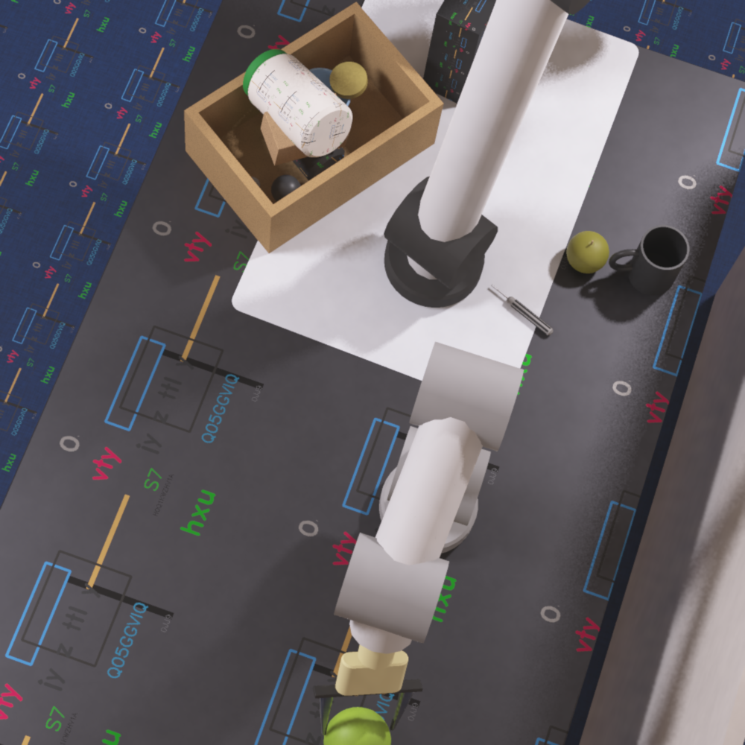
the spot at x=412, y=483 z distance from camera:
2.2 meters
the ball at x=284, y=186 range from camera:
2.7 meters
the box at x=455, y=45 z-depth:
2.7 meters
